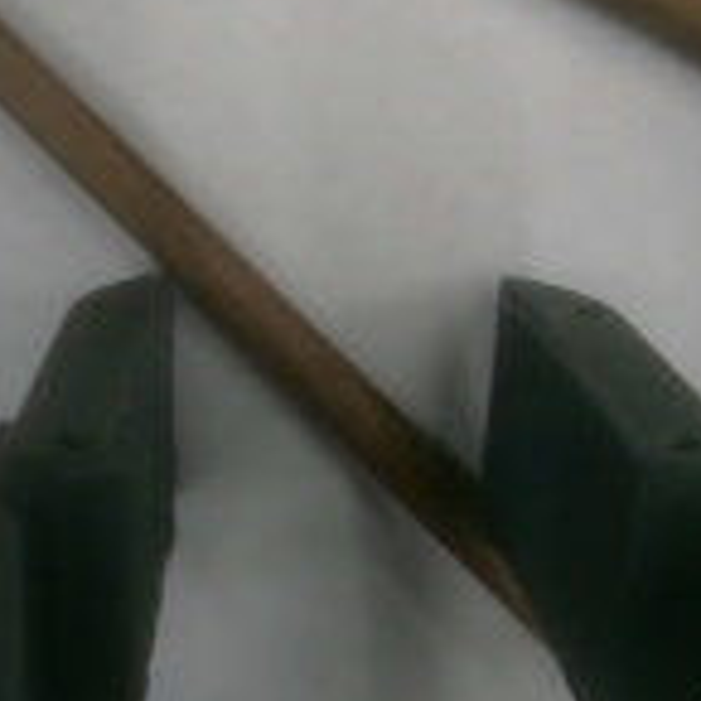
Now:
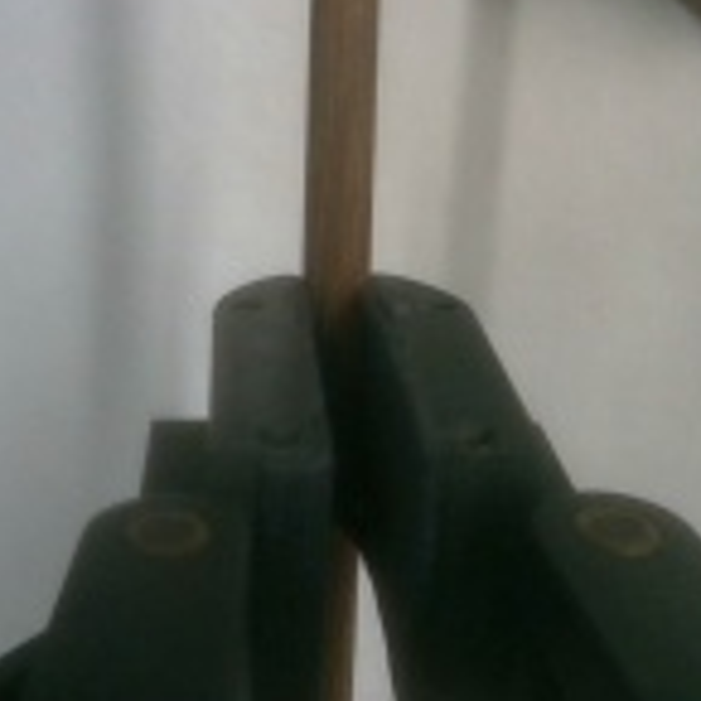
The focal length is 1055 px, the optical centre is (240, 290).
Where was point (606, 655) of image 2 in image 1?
on the gripper
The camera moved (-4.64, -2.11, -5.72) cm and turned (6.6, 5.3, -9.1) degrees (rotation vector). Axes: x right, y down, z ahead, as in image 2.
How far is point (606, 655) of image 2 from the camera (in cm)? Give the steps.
Same point in image 1: it moves with the camera, so can't triangulate
Depth by eye ~ 5.7 cm
